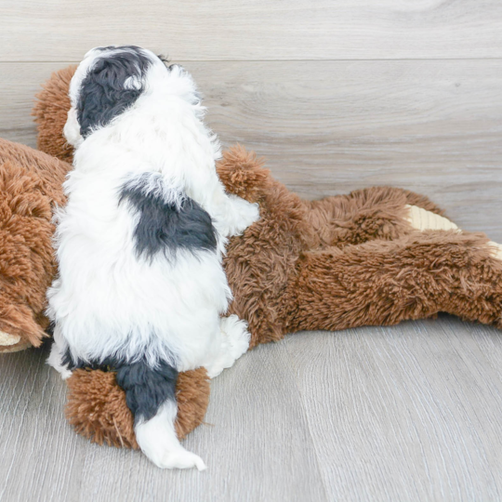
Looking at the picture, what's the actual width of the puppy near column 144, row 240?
5.7 in
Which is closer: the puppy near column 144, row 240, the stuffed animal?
the puppy
